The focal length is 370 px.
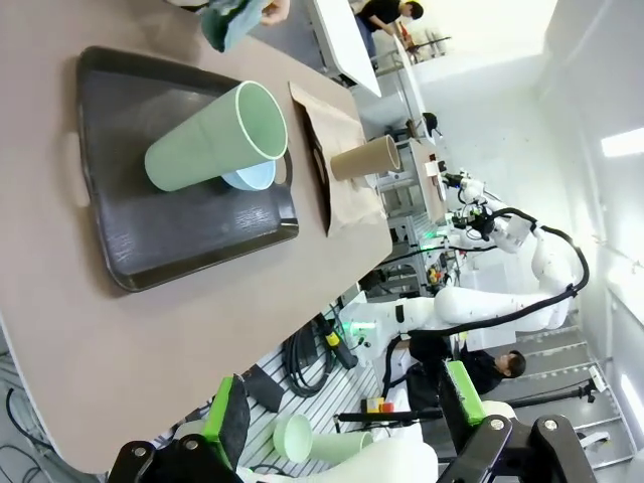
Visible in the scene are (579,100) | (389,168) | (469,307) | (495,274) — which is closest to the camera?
(389,168)

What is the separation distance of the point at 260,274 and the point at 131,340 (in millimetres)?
259

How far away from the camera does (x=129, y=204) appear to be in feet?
1.208

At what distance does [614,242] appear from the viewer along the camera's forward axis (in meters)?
2.848

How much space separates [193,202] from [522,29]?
15.067 feet

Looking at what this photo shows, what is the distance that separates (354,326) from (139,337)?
857 mm

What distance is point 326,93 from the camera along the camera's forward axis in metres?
0.995

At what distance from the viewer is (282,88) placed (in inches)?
29.85

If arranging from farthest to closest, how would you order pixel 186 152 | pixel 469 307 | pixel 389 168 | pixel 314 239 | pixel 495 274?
1. pixel 495 274
2. pixel 469 307
3. pixel 389 168
4. pixel 314 239
5. pixel 186 152

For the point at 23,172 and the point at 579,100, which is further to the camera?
the point at 579,100

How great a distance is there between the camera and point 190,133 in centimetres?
34.6

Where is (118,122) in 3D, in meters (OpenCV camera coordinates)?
(-0.238, -0.145, 0.365)

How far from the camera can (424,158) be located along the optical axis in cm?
265.8

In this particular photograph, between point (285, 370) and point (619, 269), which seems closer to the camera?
point (285, 370)

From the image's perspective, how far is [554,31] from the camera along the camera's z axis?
8.697 ft

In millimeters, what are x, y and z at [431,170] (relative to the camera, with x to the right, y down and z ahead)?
(843, -588, 2712)

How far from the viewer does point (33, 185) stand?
0.872ft

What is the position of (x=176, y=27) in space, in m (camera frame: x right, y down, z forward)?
(-0.230, -0.345, 0.474)

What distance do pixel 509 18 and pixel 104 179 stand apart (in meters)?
4.765

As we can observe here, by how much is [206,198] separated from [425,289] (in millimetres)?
2246

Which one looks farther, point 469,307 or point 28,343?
point 469,307

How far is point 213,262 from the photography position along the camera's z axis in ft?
1.471

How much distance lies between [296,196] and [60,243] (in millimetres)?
493
